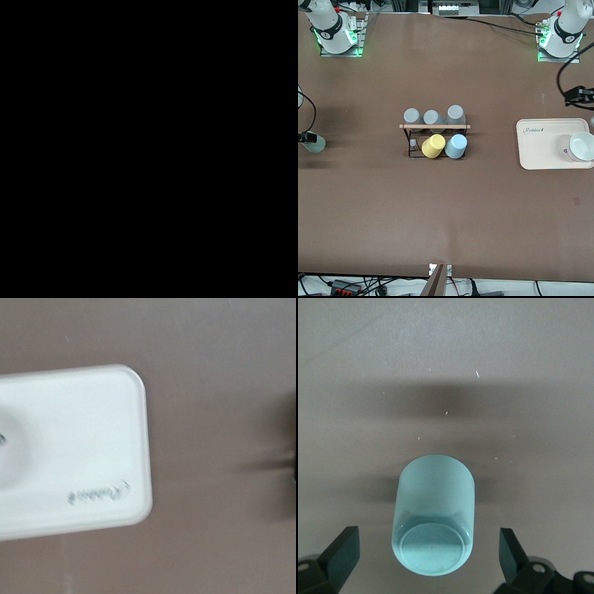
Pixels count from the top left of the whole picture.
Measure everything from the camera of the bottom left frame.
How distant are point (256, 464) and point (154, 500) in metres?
0.16

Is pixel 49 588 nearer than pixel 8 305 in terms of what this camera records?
No

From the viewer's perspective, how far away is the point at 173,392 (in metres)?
0.53

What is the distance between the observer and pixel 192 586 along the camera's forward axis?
60.7cm

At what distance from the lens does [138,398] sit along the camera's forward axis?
0.52 meters

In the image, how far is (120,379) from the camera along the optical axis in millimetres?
511

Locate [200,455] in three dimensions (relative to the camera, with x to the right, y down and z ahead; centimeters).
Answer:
(7.3, 1.5, 55.8)

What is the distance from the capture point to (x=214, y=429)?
55.3 centimetres

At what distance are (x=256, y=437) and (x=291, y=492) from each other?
0.351 ft

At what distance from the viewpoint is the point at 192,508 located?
0.57 metres

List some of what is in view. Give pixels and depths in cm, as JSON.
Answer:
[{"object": "tray", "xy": [88, 454], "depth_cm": 52.7}]

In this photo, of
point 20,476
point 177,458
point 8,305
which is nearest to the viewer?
point 8,305

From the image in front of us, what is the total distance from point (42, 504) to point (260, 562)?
0.35m

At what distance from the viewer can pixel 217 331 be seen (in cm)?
52.2

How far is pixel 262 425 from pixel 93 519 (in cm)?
27.3

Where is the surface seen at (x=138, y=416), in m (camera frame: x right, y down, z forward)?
(-0.014, -0.038, 0.527)

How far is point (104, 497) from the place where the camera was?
545mm

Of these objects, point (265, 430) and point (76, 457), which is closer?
point (76, 457)
